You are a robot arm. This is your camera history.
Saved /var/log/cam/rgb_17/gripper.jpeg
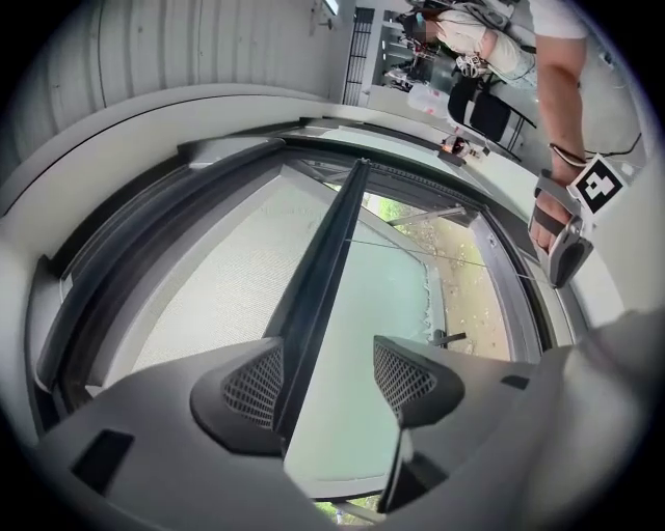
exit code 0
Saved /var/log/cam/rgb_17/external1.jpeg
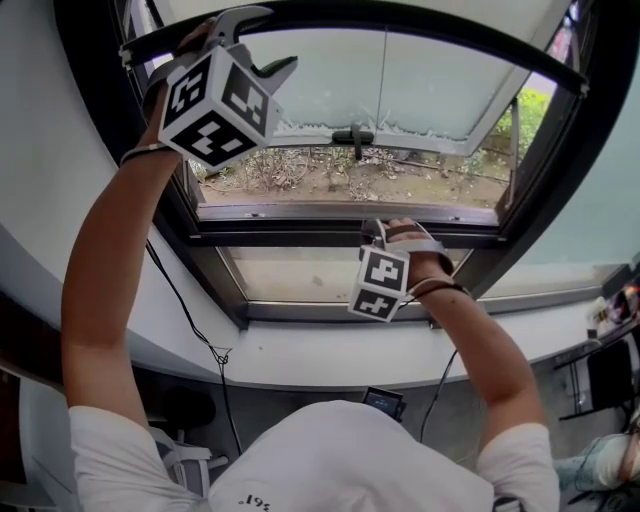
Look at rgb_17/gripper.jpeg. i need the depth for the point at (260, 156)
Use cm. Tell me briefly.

Around 38.0 cm.

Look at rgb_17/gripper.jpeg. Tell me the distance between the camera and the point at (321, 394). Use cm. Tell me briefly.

The camera is 25.5 cm from the point at (321, 394).

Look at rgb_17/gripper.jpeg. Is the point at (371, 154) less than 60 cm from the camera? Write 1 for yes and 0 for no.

1

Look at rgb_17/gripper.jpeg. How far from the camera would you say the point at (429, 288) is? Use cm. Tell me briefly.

Its depth is about 57.0 cm.

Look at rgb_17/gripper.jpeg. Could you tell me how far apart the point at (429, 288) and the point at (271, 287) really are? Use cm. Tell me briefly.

approx 57.9 cm

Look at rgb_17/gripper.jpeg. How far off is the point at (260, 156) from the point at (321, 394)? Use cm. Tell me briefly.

Roughly 61.3 cm.

